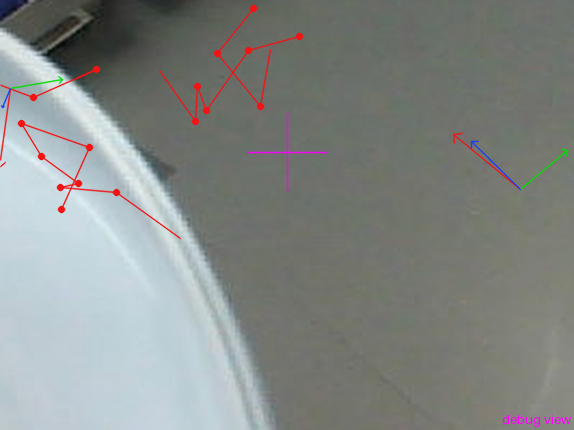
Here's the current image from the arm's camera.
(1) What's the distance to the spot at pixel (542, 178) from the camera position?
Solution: The spot at pixel (542, 178) sits about 1.54 m away.
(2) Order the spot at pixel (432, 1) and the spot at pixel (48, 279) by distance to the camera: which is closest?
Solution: The closer one is the spot at pixel (48, 279).
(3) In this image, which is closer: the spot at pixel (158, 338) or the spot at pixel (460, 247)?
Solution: Pretty sure it's the spot at pixel (158, 338).
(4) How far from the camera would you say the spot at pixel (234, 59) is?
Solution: 1.70 m from the camera.
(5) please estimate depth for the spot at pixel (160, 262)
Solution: 0.14 m.
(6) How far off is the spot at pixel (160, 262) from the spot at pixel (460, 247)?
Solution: ~1.37 m
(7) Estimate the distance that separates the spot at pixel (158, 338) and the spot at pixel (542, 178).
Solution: About 1.45 m.
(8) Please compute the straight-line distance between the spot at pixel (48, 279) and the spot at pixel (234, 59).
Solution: 1.57 m or so.
